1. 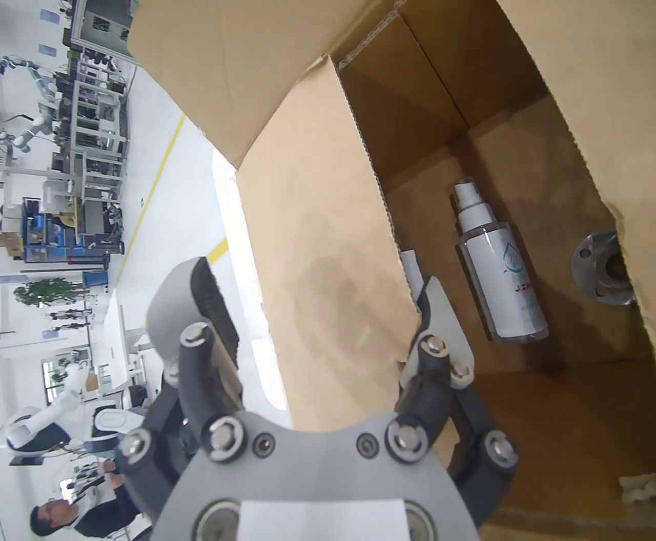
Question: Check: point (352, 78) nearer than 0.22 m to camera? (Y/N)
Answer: Y

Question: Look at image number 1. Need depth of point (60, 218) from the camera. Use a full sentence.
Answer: The distance from the camera to point (60, 218) is 3.70 m.

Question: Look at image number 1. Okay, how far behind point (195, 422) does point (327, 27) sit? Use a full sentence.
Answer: The front-to-back separation from point (195, 422) back to point (327, 27) is 0.06 m.

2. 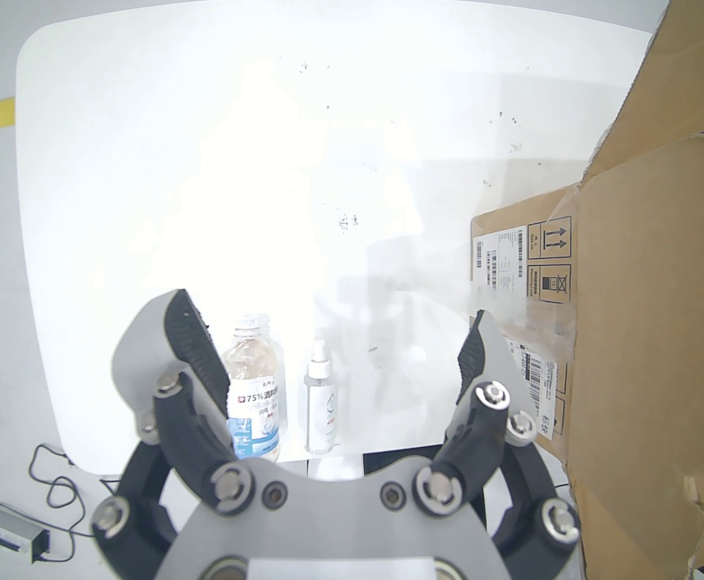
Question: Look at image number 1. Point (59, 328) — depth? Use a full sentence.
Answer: Point (59, 328) is at a depth of 4.29 m.

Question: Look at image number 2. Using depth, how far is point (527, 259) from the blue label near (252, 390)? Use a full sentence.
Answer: As the crow flies, point (527, 259) to the blue label near (252, 390) is 0.31 m.

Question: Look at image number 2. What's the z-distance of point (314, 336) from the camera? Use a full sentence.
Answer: Relative to the camera, point (314, 336) sits at a depth of 0.36 m.

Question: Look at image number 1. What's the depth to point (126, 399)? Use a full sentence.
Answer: The camera sees point (126, 399) at a depth of 3.27 m.

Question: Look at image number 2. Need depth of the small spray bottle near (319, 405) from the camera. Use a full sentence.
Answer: From the lens, the small spray bottle near (319, 405) is about 0.33 m away.

